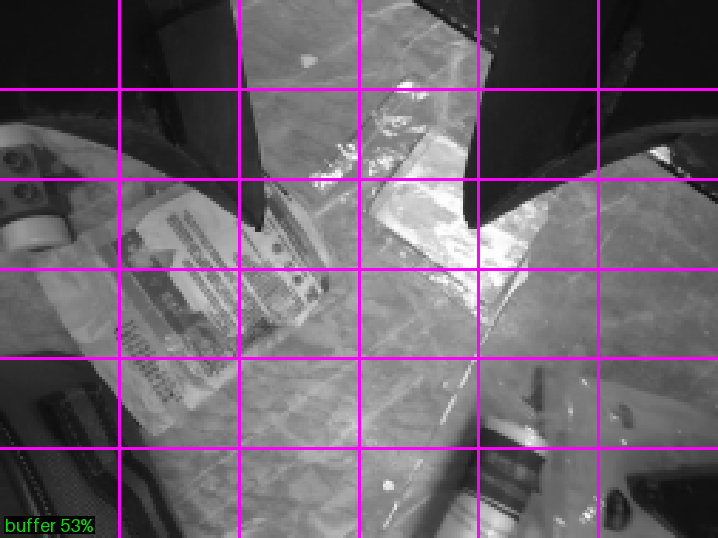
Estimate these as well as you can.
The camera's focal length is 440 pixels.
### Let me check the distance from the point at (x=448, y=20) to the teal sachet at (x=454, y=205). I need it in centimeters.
about 12.1 cm

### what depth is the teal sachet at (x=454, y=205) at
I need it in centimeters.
about 25.4 cm

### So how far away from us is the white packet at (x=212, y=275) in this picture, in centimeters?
about 21.9 cm

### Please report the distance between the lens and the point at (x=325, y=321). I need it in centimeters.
about 24.1 cm

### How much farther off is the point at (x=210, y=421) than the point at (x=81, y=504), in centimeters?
about 8.2 cm

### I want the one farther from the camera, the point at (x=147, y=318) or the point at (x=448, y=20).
the point at (x=448, y=20)

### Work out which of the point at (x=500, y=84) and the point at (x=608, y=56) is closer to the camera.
the point at (x=608, y=56)

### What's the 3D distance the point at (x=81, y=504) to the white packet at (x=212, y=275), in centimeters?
about 10.8 cm

